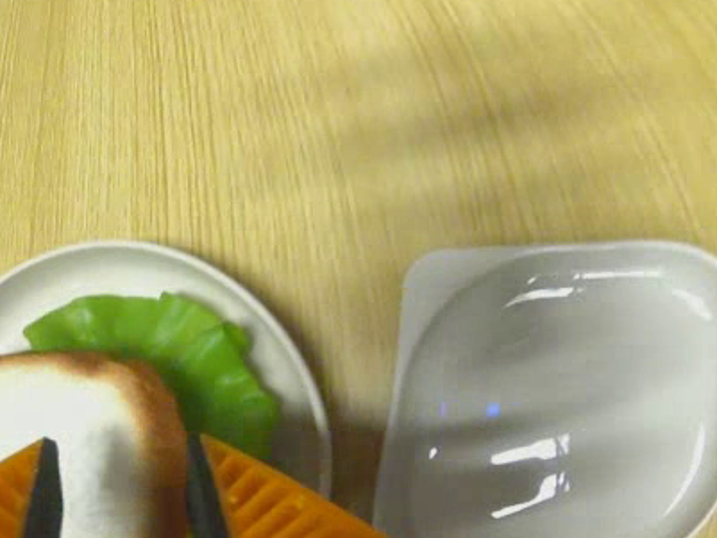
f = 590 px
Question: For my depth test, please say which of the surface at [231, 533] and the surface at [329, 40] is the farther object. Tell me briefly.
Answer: I'd go with the surface at [329, 40].

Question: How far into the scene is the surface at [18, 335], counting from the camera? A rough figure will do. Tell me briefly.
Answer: Roughly 0.24 m.

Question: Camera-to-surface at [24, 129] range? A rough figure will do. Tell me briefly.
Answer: About 0.31 m from the camera.

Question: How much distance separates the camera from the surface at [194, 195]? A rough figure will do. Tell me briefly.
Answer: It's roughly 0.27 m from the lens.

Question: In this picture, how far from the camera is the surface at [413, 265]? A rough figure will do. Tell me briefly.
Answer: Its depth is about 0.23 m.

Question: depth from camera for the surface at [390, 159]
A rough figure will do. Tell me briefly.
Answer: 0.25 m from the camera.

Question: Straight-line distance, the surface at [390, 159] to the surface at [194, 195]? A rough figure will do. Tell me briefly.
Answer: They're about 0.09 m apart.

